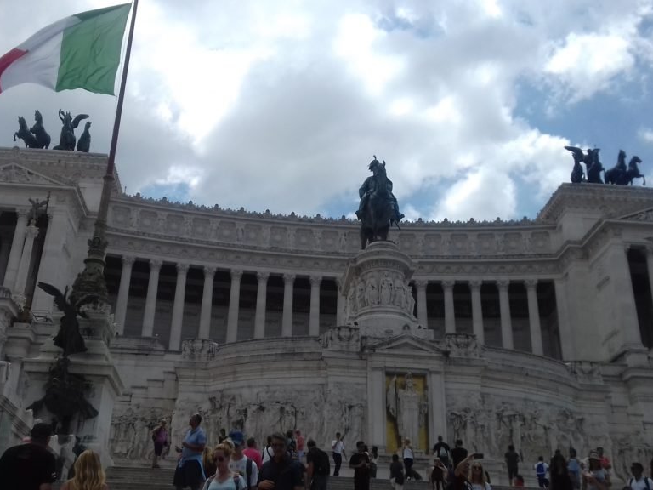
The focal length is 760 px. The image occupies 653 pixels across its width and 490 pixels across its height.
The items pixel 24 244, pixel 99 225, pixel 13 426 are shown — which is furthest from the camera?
pixel 24 244

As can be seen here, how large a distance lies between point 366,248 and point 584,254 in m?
34.1

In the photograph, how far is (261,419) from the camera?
3078 cm

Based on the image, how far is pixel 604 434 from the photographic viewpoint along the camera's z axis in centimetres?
3504

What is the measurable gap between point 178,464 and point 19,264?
48.3m

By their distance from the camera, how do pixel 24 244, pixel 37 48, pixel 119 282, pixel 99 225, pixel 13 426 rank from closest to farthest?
pixel 13 426 < pixel 99 225 < pixel 37 48 < pixel 24 244 < pixel 119 282

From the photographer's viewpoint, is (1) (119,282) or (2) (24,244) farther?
(1) (119,282)

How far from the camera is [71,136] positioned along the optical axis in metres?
69.6

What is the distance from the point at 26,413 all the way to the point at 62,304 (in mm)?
2301

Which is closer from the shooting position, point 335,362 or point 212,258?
point 335,362

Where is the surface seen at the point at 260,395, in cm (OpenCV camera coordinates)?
(-272, 621, 3137)

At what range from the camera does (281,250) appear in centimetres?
6841

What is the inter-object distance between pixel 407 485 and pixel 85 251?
4690cm

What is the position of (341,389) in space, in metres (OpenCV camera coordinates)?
(0.60, 5.86, 31.09)

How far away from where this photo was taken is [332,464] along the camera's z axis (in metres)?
27.4

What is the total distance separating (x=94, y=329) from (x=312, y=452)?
6.88 metres

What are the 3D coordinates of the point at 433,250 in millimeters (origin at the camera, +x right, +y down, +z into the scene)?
(9916, 518, 71381)

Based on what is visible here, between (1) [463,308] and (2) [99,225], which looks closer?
(2) [99,225]

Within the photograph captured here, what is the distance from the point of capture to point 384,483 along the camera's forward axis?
21807 mm

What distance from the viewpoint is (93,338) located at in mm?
17057

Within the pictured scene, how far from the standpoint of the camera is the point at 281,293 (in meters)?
73.2

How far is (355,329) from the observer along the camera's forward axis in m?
32.3

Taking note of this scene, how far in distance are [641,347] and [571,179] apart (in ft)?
73.3
